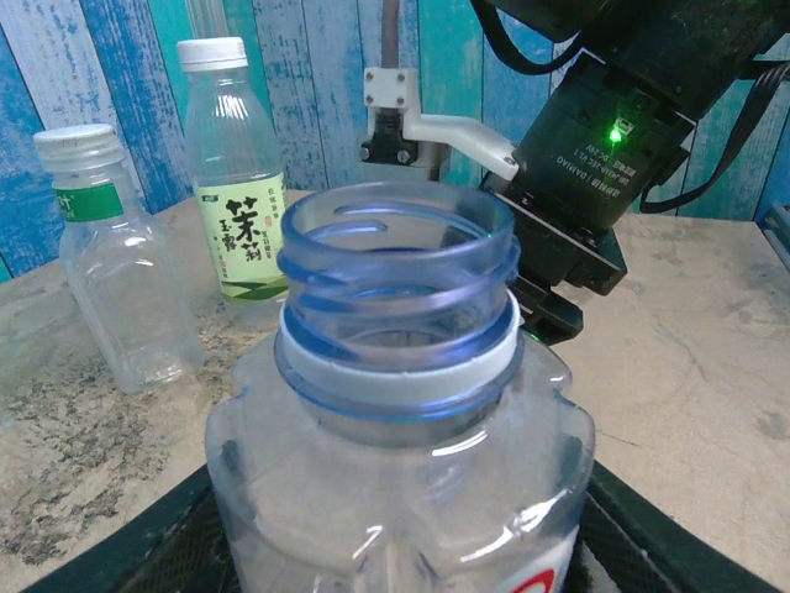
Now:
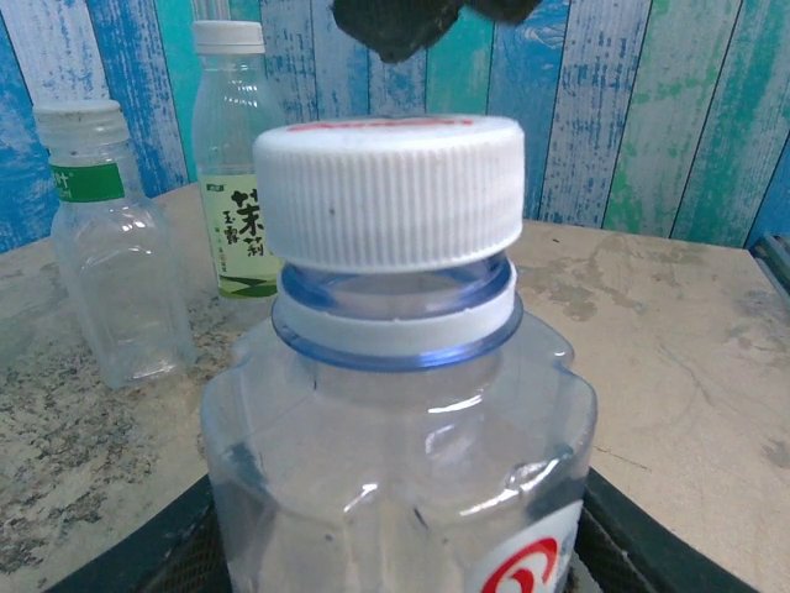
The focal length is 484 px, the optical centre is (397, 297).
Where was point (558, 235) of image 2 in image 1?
hidden
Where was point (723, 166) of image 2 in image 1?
[726, 138]
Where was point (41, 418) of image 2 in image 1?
[63, 424]
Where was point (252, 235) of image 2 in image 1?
[249, 241]
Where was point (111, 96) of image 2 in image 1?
[118, 116]
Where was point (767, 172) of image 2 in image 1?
[771, 141]
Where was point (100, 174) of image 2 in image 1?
[99, 194]
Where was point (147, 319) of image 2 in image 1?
[154, 327]
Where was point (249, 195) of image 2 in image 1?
[243, 203]
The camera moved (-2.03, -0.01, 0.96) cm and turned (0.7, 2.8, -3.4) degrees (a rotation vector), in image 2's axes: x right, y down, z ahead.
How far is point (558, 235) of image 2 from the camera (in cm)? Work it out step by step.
In image 1: hidden, so can't triangulate
Depth ≈ 54.3 cm
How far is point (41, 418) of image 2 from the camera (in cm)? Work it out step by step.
In image 1: (63, 424)
Lens distortion: small
Without the rotation = (63, 424) rotated by (-0.7, -2.8, 3.4) degrees = (18, 414)
Disparity in x = 18 − 41 = -23 px
Pixels from centre = 18 − 397 = -379 px
Depth = (focal length × move right − pixels from centre × move ahead) ÷ disparity = (484 × (-2.03) − (-379) × 0.96) ÷ (-23) = (-982.52 − (-363.84)) ÷ (-23) = -618.68 ÷ (-23) = 26.9 cm
